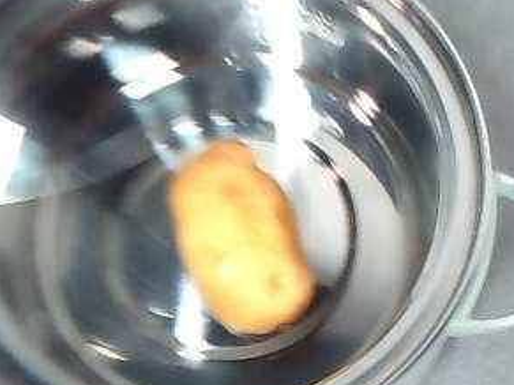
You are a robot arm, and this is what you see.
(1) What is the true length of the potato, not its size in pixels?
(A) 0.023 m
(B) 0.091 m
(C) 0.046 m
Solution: (B)
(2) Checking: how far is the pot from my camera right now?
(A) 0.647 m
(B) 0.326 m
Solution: (B)
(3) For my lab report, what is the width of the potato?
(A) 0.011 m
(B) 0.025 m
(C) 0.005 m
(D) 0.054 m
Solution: (D)
